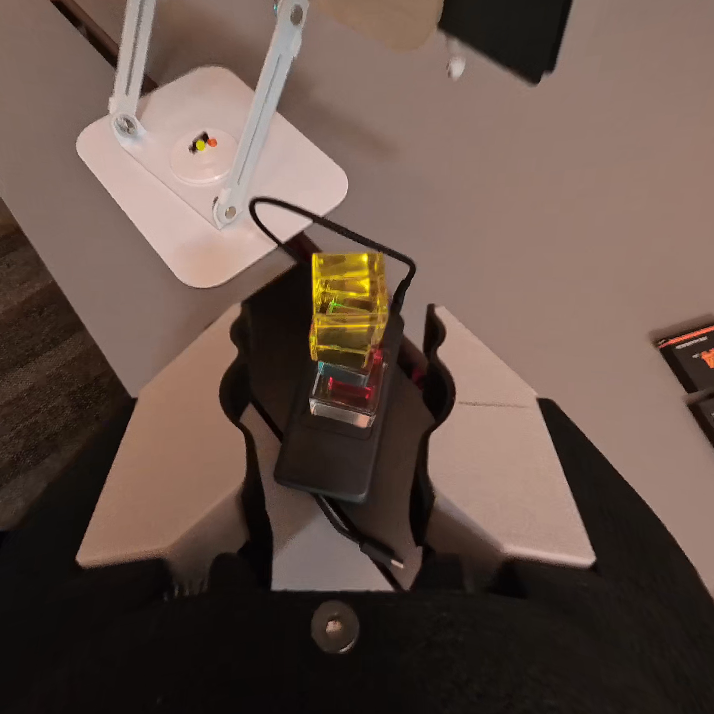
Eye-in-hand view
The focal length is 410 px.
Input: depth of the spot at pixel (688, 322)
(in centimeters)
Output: Depth: 31.1 cm.
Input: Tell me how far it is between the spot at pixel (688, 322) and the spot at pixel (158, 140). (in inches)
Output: It's about 18.2 in.
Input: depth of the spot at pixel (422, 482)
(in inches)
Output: Depth: 2.9 in.
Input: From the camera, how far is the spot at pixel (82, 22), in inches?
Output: 16.9 in or so.
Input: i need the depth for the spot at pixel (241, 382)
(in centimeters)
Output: Its depth is about 10.7 cm.
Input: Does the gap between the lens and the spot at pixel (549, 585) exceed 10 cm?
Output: No
